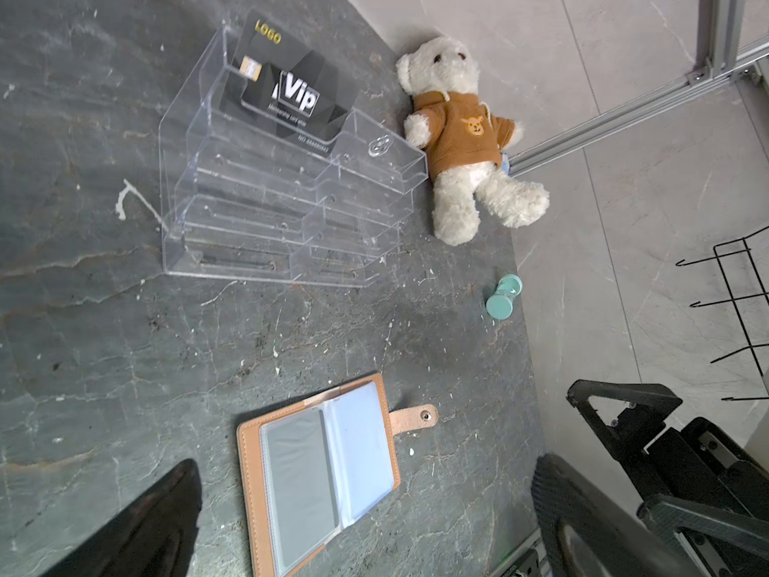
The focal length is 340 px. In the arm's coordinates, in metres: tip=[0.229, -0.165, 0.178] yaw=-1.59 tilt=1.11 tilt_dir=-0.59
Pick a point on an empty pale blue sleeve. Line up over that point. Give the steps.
Empty pale blue sleeve: pixel (360, 445)
Going straight down, the gripper lands at: (154, 462)
Error right in the image ≈ 0.162 m
Error up in the image ≈ 0.005 m
Image right, in the arm's axes = (cos(yaw), sin(yaw)) = (cos(-1.59), sin(-1.59)) = (-0.019, -1.000)
Image up, in the arm's axes = (-sin(yaw), cos(yaw)) = (1.000, -0.019)
Move = error right * image right + error up * image up = 0.162 * (-0.019, -1.000) + 0.005 * (1.000, -0.019) = (0.002, -0.162) m
Goal = tip + move = (0.229, -0.165) + (0.002, -0.162) = (0.231, -0.327) m
Length of the move = sqrt(0.002^2 + (-0.162)^2) = 0.162 m
Lined up already (within 0.02 m)? 0.162 >= 0.02, so no
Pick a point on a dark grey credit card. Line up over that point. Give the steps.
Dark grey credit card: pixel (299, 95)
Going straight down, the gripper lands at: (154, 462)
Error right in the image ≈ 0.010 m
Error up in the image ≈ 0.203 m
Image right, in the arm's axes = (cos(yaw), sin(yaw)) = (cos(-1.59), sin(-1.59)) = (-0.019, -1.000)
Image up, in the arm's axes = (-sin(yaw), cos(yaw)) = (1.000, -0.019)
Move = error right * image right + error up * image up = 0.010 * (-0.019, -1.000) + 0.203 * (1.000, -0.019) = (0.203, -0.014) m
Goal = tip + move = (0.229, -0.165) + (0.203, -0.014) = (0.432, -0.179) m
Length of the move = sqrt(0.203^2 + (-0.014)^2) = 0.203 m
Lined up already (within 0.02 m)? 0.203 >= 0.02, so no
